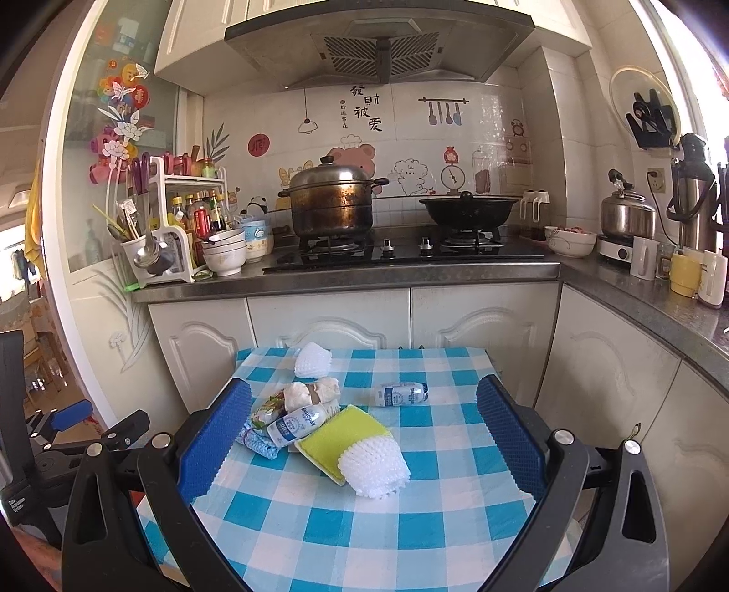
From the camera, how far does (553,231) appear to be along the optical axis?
0.645 meters

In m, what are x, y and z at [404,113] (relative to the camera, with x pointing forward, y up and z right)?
(0.943, 0.762, 0.154)

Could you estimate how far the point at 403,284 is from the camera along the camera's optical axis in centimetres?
64.4

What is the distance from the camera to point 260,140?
39.42 inches

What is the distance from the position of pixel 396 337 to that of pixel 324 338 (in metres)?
0.179

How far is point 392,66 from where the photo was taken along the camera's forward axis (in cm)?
76.1

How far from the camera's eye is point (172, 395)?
2.839 ft

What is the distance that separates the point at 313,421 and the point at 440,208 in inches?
26.35

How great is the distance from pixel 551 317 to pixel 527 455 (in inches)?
29.15

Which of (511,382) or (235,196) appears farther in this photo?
(235,196)

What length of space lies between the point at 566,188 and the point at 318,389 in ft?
3.322

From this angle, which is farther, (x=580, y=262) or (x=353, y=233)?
(x=353, y=233)

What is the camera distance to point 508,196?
1.029m

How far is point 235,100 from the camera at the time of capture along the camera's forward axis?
0.930 m

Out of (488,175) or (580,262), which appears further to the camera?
(488,175)

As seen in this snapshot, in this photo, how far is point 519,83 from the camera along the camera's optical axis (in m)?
0.832

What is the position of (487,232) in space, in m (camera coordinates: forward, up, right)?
(0.840, 0.228, 0.394)

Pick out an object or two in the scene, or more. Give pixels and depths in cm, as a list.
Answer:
- stove (392, 248): 71.0 cm
